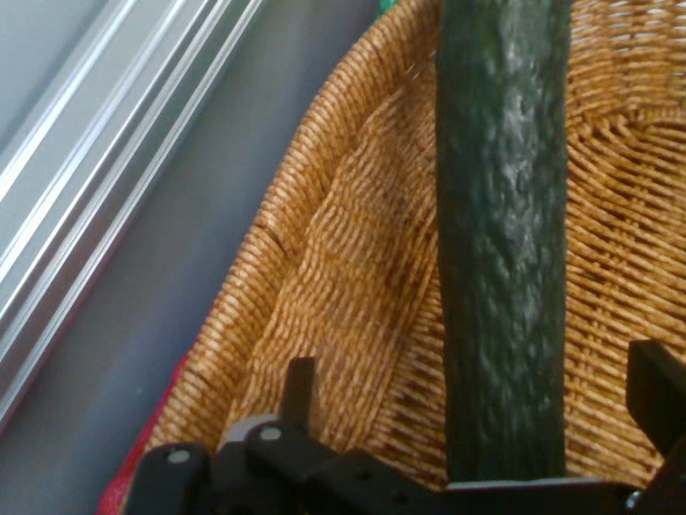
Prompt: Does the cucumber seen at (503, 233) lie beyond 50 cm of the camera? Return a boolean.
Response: False

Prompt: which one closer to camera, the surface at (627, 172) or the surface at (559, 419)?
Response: The surface at (559, 419)

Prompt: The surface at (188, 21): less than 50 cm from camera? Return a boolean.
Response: True

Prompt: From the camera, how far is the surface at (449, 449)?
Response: 19.5 cm

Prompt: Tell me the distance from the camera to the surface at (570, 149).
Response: 26.7 cm

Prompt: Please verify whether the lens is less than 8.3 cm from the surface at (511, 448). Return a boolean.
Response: False

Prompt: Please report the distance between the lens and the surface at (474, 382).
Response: 18.7 cm

